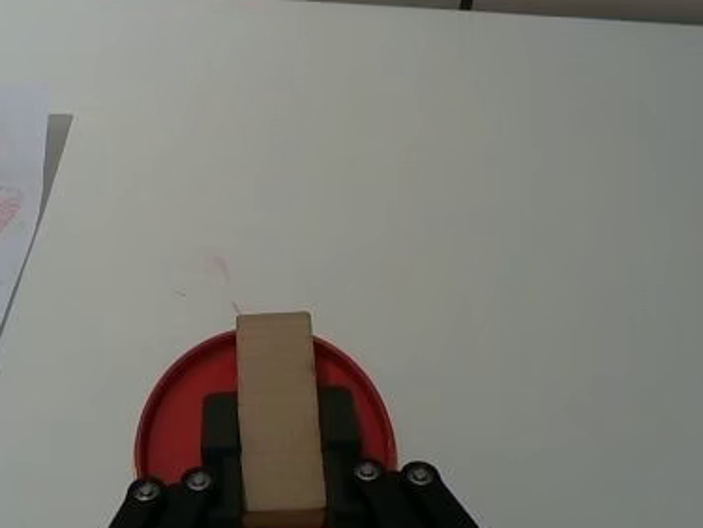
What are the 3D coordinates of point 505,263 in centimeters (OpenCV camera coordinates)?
(4.3, 0.0, 21.5)

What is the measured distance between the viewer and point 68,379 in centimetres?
19.4

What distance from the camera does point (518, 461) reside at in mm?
198

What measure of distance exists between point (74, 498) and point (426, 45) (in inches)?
6.55

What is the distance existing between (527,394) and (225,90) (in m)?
0.123

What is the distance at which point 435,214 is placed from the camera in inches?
8.55

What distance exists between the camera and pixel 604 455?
0.200 metres

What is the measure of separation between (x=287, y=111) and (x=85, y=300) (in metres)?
0.082

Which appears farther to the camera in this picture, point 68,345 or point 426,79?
point 426,79

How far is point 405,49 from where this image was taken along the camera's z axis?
0.231 metres

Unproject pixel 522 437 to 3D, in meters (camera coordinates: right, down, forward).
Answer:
(0.043, 0.045, 0.200)

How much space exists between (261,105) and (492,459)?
0.119 metres

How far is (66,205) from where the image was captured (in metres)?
0.209

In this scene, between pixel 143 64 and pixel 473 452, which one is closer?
pixel 473 452

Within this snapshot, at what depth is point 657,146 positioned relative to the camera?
22.9 centimetres

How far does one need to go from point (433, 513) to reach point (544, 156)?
11.8 centimetres

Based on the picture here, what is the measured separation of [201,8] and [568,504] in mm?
180

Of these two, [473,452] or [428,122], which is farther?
[428,122]

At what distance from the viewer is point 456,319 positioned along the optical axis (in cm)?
20.9

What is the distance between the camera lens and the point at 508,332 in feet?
0.684

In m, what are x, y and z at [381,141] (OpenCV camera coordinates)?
(0.009, -0.037, 0.222)
